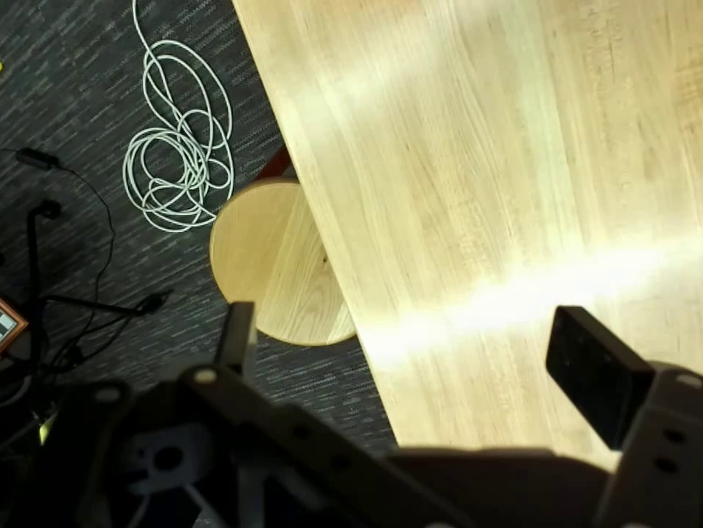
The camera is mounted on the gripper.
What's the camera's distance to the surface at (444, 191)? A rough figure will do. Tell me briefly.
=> Along the camera's viewing axis, the surface at (444, 191) is 50 cm out.
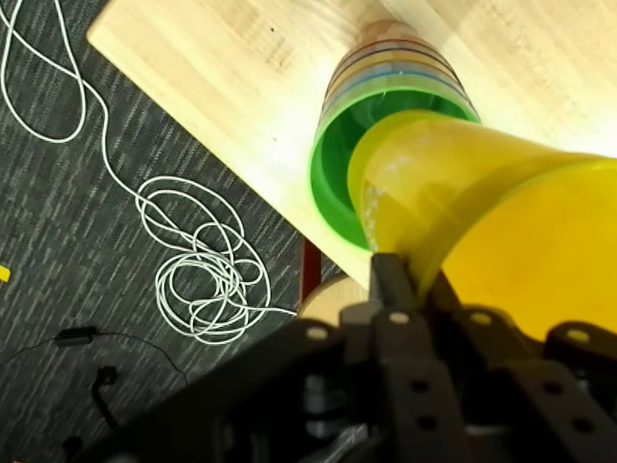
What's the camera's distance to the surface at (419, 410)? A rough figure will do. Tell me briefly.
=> Along the camera's viewing axis, the surface at (419, 410) is 9 cm out.
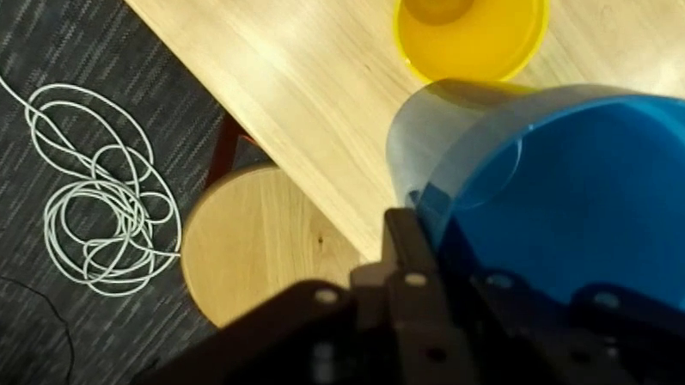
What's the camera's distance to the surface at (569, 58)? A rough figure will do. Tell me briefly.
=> Along the camera's viewing axis, the surface at (569, 58) is 50 cm out.
